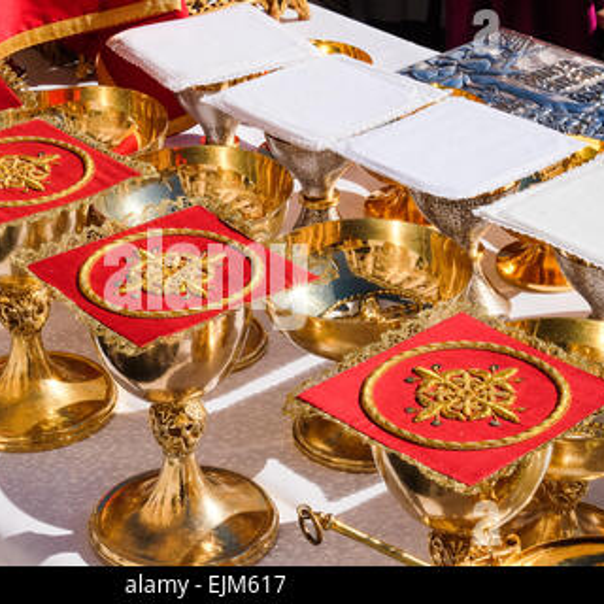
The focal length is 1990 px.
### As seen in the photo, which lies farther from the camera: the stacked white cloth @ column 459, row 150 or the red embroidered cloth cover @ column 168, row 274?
The stacked white cloth.

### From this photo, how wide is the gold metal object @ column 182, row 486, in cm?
12 cm.

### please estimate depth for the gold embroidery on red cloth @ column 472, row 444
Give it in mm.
1266 mm.

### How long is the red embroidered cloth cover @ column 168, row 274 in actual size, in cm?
19 cm.

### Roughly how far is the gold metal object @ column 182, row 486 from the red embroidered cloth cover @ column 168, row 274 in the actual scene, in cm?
17 cm.

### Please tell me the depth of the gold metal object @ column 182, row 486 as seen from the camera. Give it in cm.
146 cm.

